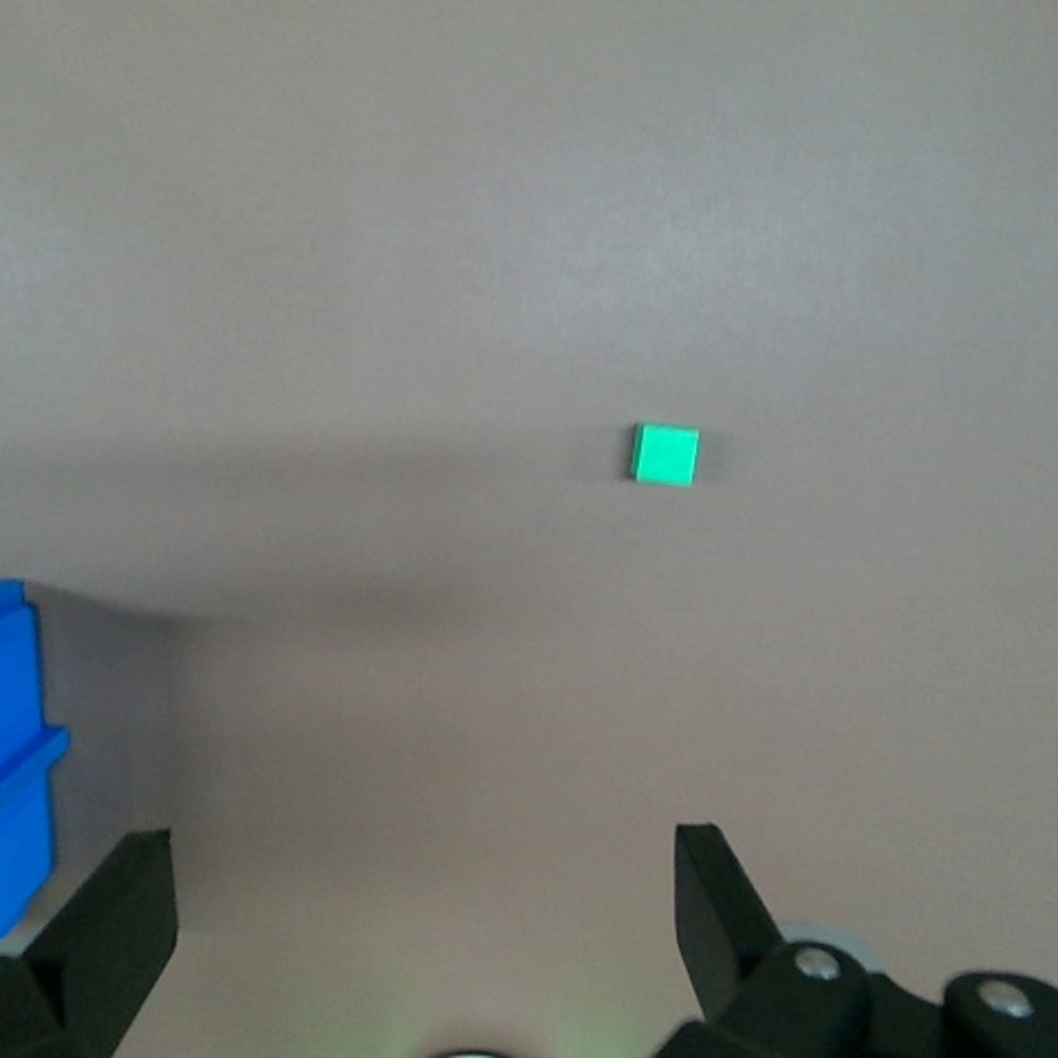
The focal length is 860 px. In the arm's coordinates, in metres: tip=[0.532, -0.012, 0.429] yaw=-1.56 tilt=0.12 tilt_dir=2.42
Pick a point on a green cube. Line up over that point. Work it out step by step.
Green cube: pixel (664, 455)
Spot straight below the gripper: (508, 492)
Offset right in the picture ~ 0.100 m
Offset up in the picture ~ 0.028 m
Picture right, in the arm's axes = (cos(yaw), sin(yaw)) = (cos(-1.56), sin(-1.56)) = (0.011, -1.000)
Picture up, in the arm's axes = (-sin(yaw), cos(yaw)) = (1.000, 0.011)
Move = offset right * picture right + offset up * picture up = 0.100 * (0.011, -1.000) + 0.028 * (1.000, 0.011) = (0.029, -0.100) m
Target = tip + move = (0.532, -0.012) + (0.029, -0.100) = (0.561, -0.112) m
Distance to move = sqrt(0.029**2 + (-0.100)**2) = 0.104 m
Lined up already (within 0.02 m)? 0.104 >= 0.02, so no
